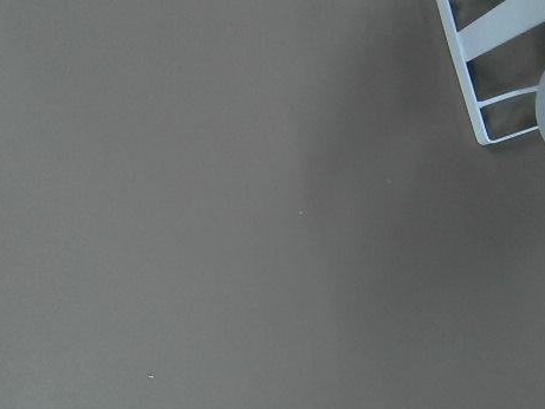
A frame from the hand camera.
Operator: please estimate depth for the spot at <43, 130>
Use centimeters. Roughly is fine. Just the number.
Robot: 36
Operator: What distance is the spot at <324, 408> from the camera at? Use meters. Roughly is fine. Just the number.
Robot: 0.38
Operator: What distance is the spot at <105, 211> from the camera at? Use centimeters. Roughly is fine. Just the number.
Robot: 37
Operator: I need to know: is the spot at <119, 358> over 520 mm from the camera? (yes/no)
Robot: no
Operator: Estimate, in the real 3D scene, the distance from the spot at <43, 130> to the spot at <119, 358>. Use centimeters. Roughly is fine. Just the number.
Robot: 16
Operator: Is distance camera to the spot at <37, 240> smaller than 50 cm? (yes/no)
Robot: yes
